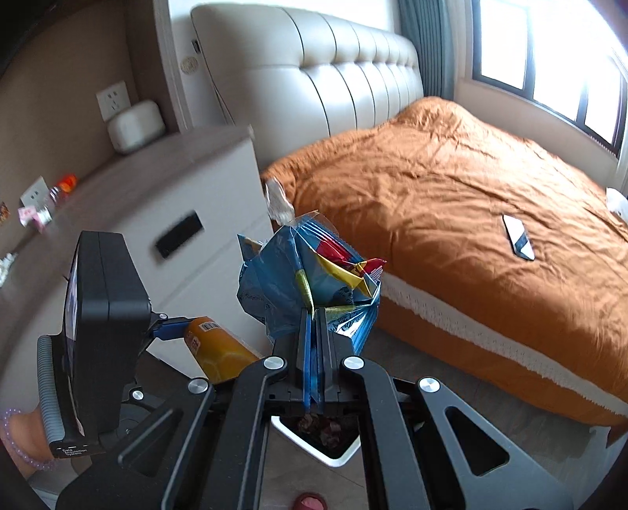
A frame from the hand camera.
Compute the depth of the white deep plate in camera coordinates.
This image doesn't seem to have a white deep plate in it.
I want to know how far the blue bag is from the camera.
Estimated at 5 in.
